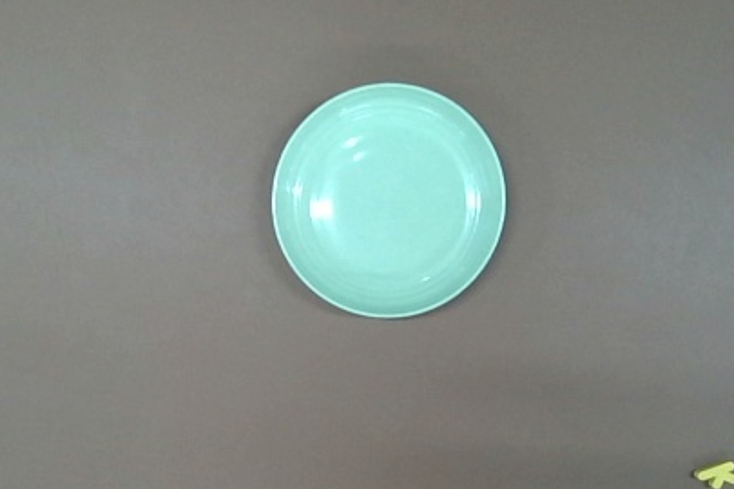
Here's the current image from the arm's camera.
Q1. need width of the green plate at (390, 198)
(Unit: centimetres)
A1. 20.1 cm

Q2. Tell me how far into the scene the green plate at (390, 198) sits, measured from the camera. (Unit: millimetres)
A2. 620 mm

